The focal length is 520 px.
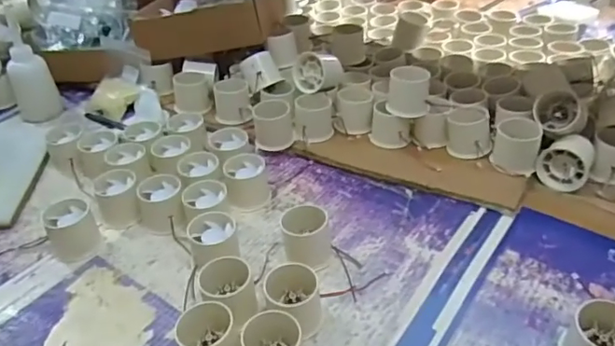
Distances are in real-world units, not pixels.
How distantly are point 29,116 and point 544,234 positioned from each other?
0.759 metres

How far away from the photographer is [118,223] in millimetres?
629

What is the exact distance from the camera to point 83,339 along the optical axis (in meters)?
0.502

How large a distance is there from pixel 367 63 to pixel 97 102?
0.441 meters

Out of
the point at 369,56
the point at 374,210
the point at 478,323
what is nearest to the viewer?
the point at 478,323

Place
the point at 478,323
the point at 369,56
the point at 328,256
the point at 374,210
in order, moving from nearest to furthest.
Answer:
1. the point at 478,323
2. the point at 328,256
3. the point at 374,210
4. the point at 369,56

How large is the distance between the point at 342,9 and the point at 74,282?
713 mm

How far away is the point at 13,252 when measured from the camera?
23.50 inches

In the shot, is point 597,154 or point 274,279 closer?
point 274,279

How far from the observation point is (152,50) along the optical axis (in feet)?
2.622

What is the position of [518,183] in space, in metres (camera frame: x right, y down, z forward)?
(0.249, 0.012, 0.614)

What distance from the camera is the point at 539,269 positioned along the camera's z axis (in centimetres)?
52.7

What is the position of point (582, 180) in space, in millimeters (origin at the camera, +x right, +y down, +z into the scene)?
(325, 9, 614)

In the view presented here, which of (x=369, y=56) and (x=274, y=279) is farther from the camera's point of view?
(x=369, y=56)

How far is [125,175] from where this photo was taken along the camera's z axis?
63.6 centimetres

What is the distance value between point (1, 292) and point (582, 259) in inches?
24.08

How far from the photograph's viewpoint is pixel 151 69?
83.3 cm

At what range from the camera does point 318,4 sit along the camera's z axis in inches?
41.17

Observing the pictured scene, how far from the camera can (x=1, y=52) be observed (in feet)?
2.748

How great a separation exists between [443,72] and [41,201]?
591 mm

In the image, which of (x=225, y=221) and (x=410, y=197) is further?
(x=410, y=197)

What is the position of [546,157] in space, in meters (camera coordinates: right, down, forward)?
(0.290, -0.019, 0.633)

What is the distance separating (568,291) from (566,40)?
0.475 meters
